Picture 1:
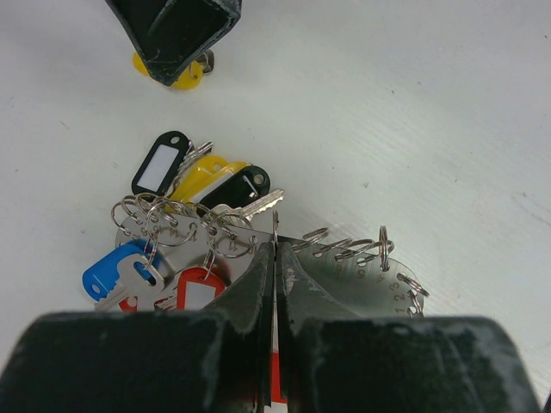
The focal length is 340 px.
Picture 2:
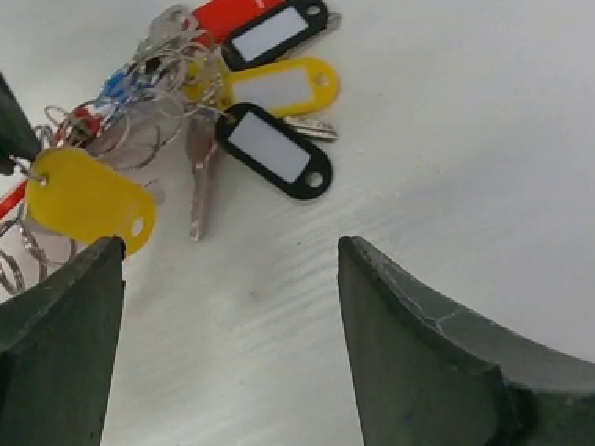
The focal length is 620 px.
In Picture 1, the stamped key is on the left.
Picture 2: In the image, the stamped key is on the left.
